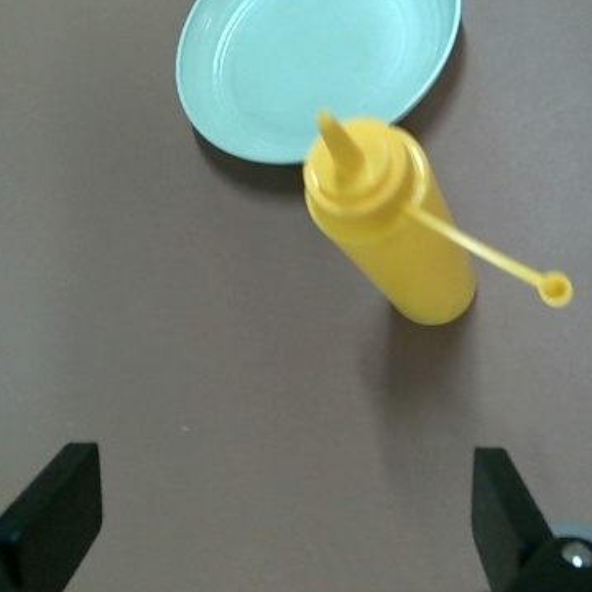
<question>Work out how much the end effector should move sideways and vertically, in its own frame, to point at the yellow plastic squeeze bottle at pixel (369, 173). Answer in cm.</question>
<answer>It's 2.3 cm to the right and 7.2 cm up.</answer>
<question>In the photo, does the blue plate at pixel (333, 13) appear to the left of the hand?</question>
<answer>No</answer>
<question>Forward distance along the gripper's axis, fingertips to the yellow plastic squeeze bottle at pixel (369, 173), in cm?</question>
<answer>5.9 cm from the fingertips.</answer>
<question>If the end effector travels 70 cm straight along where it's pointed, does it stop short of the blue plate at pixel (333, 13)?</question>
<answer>No</answer>
